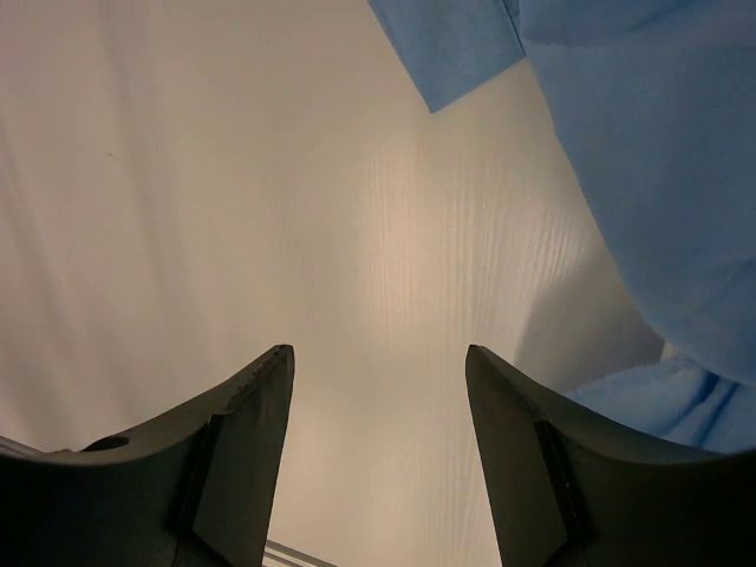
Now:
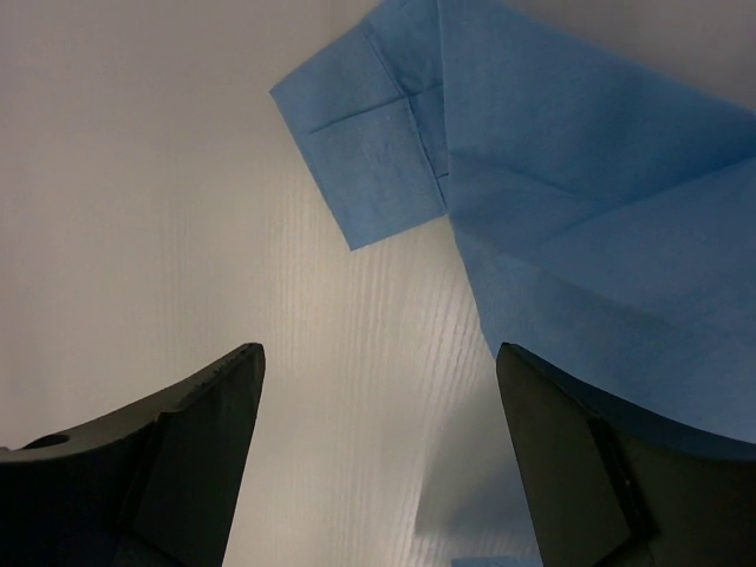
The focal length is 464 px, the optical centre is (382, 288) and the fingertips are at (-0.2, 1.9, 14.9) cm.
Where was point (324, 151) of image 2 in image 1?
[399, 8]
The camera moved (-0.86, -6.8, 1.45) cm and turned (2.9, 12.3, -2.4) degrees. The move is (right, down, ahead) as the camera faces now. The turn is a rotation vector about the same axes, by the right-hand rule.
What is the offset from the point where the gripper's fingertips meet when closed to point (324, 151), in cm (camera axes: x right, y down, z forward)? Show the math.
Same point in image 1: (399, 8)
Lens distortion: small
Corrected for the turn = (399, 8) rotated by (-2.9, -12.3, 2.4) degrees = (311, 35)
Shift in y = 35 − 151 = -116 px
Pixels from centre = 35 − 288 = -253 px
Depth = (focal length × move down − pixels from centre × move ahead) / shift = (464 × (-6.8) − (-253) × 1.45) / (-116) = (-3155.2 − (-366.85)) / (-116) = -2788.35 / (-116) = 24.0 cm
Right of the camera = (x − centre x) × depth / focal length = (324 − 382) × 24.0 / 464 = -3.0 cm
Down from the camera = (y − centre y) × depth / focal length = (151 − 288) × 24.0 / 464 = -7.1 cm
Offset = (right, down, depth) − fingertips = (-3.0, -7.1, 24.0) − (-0.2, 1.9, 14.9) = (-2.8, -9.0, 9.1) cm
Between the fingers? no
